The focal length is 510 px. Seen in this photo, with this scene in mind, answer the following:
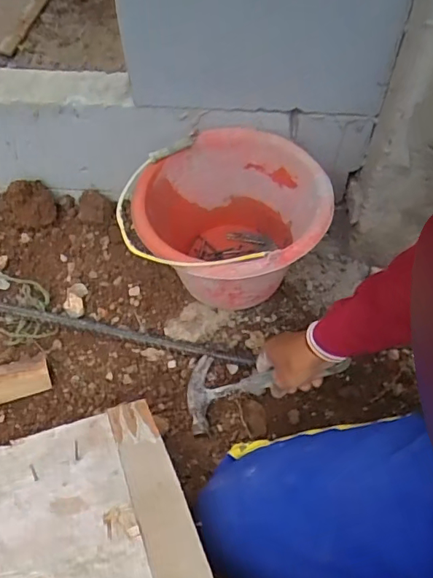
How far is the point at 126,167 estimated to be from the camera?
39.16 inches

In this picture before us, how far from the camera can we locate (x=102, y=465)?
2.028 feet

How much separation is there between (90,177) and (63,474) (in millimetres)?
600

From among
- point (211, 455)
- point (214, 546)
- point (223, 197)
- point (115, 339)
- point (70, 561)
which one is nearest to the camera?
point (70, 561)

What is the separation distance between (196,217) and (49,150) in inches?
11.90

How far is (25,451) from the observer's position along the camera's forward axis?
65.0 centimetres

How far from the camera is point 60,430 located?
2.240 ft

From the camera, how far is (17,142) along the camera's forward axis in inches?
36.65

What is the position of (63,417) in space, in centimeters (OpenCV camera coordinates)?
(-22.7, 19.0, 76.2)

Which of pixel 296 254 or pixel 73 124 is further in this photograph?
pixel 73 124

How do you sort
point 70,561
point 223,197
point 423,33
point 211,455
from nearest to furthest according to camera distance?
point 70,561 → point 423,33 → point 211,455 → point 223,197

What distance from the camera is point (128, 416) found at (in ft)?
2.268

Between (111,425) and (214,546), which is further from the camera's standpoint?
(111,425)

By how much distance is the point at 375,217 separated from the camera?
89.9cm

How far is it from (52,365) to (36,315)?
0.110m

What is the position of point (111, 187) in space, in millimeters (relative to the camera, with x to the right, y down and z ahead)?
(-208, -201, 1014)

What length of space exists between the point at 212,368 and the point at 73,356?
22.6cm

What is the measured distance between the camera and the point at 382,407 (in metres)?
0.825

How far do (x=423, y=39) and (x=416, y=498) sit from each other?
0.551 meters

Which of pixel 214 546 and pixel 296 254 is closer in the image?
pixel 214 546

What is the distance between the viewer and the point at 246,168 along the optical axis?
0.886 meters

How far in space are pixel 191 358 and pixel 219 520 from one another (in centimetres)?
30.2

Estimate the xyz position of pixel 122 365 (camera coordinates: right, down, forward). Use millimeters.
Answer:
(-152, 123, 828)
